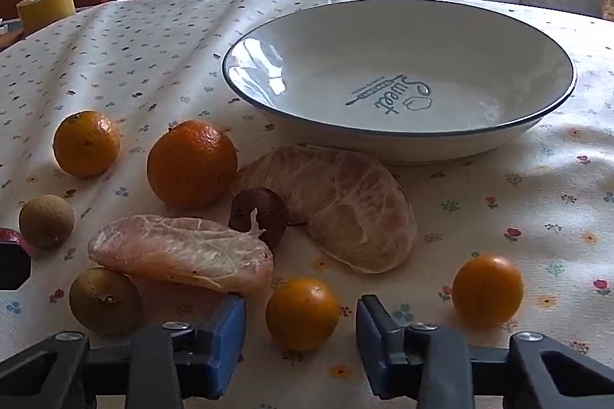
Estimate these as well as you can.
> Find the depth of the yellow tape roll at (45, 7). A rough figure will do.
The camera depth at the yellow tape roll at (45, 7) is 22 inches.
> Could you tell me whether the small orange at (301, 312) would fit into a gap 0.5 inches wide?
no
> Find the distance between the small orange at (301, 312) and the white plate at (261, 50). A rough figure will do.
The small orange at (301, 312) and the white plate at (261, 50) are 8 inches apart.
